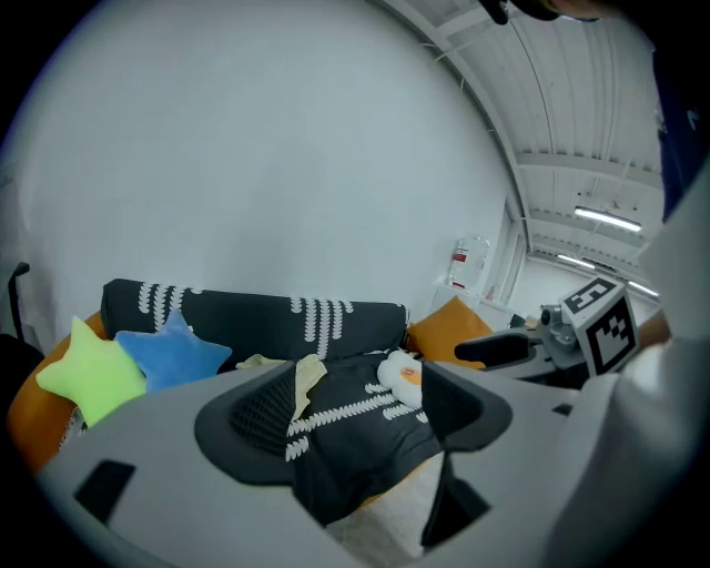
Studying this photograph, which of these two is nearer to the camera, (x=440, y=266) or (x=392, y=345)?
(x=392, y=345)

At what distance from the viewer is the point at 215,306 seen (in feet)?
1.60

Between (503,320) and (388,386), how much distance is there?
1.95 meters

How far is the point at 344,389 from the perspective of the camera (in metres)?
0.59

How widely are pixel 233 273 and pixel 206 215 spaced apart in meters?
0.23

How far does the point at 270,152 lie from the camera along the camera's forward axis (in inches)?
18.71

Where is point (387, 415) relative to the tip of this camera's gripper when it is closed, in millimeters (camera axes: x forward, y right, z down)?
(392, 101, 423)

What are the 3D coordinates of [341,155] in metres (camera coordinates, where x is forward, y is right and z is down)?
(0.617, -0.069, -0.546)

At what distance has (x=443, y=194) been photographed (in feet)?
3.38

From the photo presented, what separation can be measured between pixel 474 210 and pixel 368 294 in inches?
53.59

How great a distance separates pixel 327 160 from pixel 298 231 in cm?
32.3

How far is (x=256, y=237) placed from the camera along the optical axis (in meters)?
0.55

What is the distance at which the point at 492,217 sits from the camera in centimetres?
162.2

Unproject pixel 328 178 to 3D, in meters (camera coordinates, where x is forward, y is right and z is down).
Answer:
(0.625, -0.118, -0.436)

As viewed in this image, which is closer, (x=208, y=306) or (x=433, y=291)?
(x=208, y=306)

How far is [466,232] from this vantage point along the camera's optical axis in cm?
134.0

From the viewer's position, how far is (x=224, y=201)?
452 millimetres

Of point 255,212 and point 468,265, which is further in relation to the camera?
point 468,265

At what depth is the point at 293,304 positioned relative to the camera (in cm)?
66.2

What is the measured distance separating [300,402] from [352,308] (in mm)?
476

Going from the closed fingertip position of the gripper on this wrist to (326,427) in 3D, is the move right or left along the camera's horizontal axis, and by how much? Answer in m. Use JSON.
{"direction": "left", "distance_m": 0.102}

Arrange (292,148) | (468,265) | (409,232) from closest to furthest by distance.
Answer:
(292,148) → (409,232) → (468,265)

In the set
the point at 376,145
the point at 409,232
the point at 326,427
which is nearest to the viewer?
the point at 326,427

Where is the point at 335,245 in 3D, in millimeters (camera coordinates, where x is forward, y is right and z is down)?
(735, -97, -166)

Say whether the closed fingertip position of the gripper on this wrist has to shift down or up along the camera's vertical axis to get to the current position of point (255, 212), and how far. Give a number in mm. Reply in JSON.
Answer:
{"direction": "up", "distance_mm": 307}

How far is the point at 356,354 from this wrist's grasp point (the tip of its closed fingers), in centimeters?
78.7

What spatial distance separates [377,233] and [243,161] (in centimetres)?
66.1
